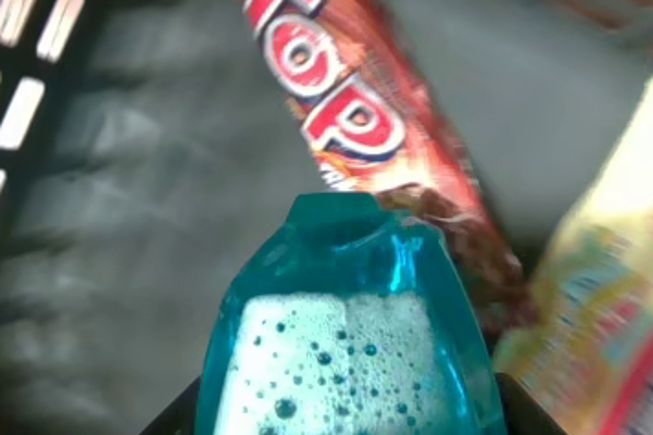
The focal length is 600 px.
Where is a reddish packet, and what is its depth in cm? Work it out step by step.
Pixel: (386, 145)
Endpoints: (314, 156), (429, 95)
Apparent size = √((429 − 314)² + (156 − 95)²) = 130 px
Physical size ≈ 4.8 cm
Distance from the camera = focal length × physical size ÷ apparent size = 600 × 4.8 ÷ 130 = 22.2 cm
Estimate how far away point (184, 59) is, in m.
0.23
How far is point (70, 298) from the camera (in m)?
0.24
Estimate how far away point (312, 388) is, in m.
0.07
